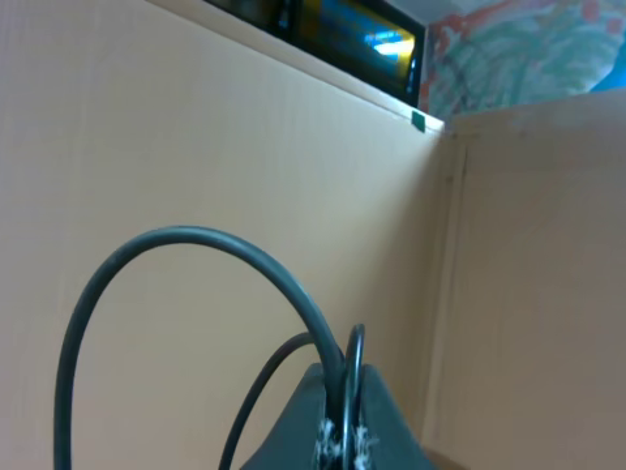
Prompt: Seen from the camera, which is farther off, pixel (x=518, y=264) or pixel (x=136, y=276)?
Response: pixel (x=518, y=264)

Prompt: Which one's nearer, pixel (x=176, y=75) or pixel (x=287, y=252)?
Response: pixel (x=176, y=75)

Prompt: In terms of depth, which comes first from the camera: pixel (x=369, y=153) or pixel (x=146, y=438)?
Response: pixel (x=146, y=438)

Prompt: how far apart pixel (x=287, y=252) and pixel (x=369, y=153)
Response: about 27.3 centimeters

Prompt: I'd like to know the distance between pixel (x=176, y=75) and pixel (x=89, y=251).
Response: about 25.9 centimeters

